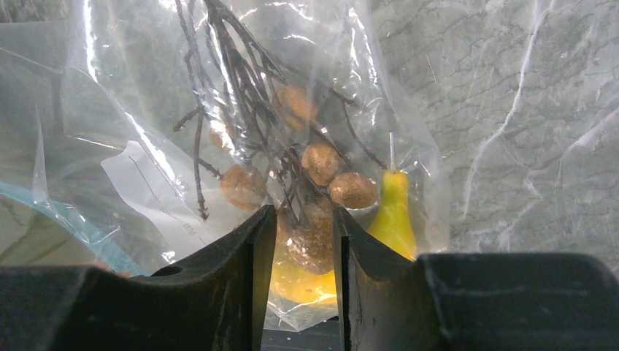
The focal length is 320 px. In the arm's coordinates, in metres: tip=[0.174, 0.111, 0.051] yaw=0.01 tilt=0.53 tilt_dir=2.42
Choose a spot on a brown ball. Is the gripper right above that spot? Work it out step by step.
Brown ball: pixel (312, 242)
Spot straight below the gripper: (314, 199)
Gap right in the picture ≈ 0.004 m
Gap up in the picture ≈ -0.020 m
Picture right, in the arm's axes = (cos(yaw), sin(yaw)) = (cos(0.01), sin(0.01)) = (1.000, 0.010)
Picture up, in the arm's axes = (-sin(yaw), cos(yaw)) = (-0.010, 1.000)
Move = gap right × picture right + gap up × picture up = 0.004 × (1.000, 0.010) + (-0.020) × (-0.010, 1.000) = (0.004, -0.020) m
Target = tip + move = (0.174, 0.111) + (0.004, -0.020) = (0.178, 0.091) m
Distance to move = √(0.004² + (-0.020)²) = 0.02040 m
Lined up (within 0.02 m)? 0.02040 ≥ 0.02, so no
